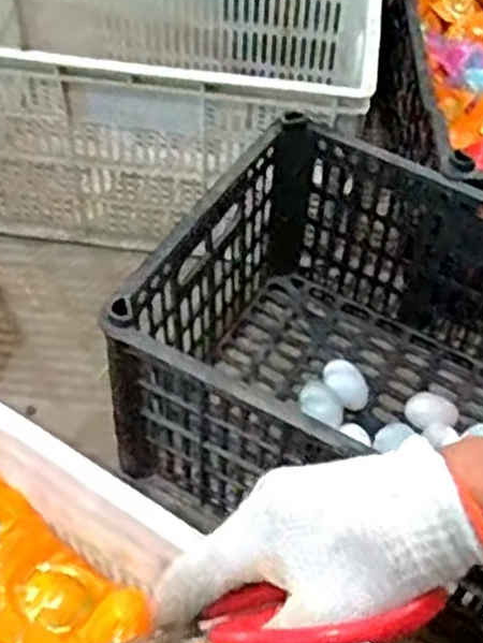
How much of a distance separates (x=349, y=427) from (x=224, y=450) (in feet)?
0.532

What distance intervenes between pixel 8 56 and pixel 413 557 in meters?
0.662

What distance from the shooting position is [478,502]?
337 mm

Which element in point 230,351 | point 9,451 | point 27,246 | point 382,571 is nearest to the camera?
point 382,571

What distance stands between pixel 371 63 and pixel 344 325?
280mm

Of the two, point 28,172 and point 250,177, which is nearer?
point 250,177

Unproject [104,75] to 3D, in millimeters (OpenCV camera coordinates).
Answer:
(-132, -237, 825)

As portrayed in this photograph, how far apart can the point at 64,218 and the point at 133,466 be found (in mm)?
334

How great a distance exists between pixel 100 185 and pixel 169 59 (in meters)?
0.285

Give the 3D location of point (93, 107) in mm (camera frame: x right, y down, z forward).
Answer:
(-148, -215, 862)

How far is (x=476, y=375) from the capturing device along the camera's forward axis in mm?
913

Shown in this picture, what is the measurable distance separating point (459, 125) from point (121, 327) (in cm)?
45.2

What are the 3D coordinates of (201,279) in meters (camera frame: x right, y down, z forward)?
(-0.037, -0.039, 0.796)

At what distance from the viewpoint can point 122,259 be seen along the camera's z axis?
100.5 cm

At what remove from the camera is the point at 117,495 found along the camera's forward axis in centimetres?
54.1

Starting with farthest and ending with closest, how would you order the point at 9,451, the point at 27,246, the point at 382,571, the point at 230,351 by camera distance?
the point at 27,246
the point at 230,351
the point at 9,451
the point at 382,571

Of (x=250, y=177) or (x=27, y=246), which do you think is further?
(x=27, y=246)

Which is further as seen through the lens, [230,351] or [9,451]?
[230,351]

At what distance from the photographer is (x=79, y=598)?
23.79 inches

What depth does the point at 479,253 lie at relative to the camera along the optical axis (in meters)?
0.811

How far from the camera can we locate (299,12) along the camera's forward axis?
1070mm

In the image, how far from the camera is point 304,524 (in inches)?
13.77

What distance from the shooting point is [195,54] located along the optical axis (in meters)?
1.136
